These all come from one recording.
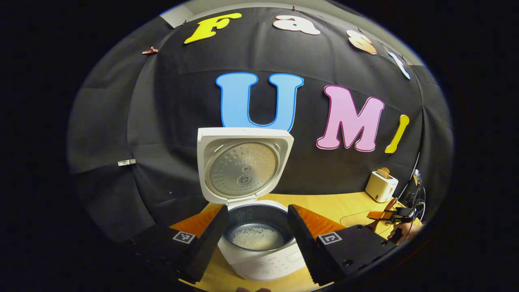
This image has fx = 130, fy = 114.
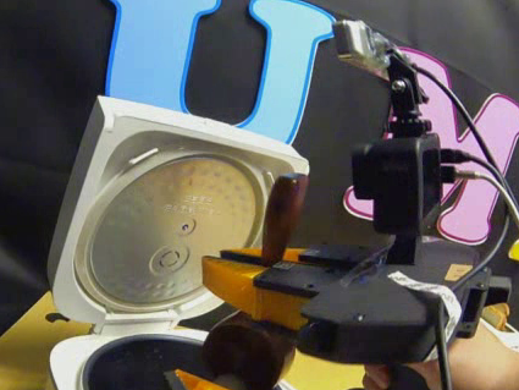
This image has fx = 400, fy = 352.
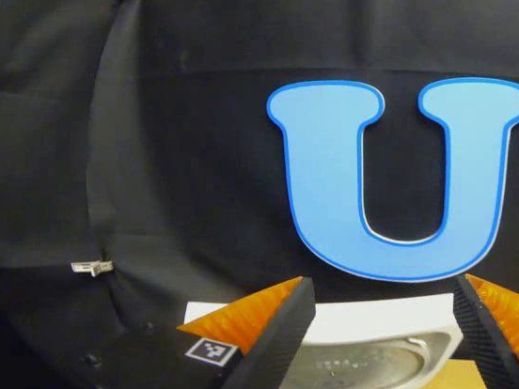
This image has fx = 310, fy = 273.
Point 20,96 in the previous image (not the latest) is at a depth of 47.8 cm.
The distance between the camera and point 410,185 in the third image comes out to 32.4 cm.
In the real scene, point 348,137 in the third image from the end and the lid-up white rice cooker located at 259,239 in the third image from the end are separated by 56.5 cm, point to point.
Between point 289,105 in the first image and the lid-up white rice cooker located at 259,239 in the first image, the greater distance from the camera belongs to point 289,105 in the first image.
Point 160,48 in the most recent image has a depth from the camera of 53.5 cm.
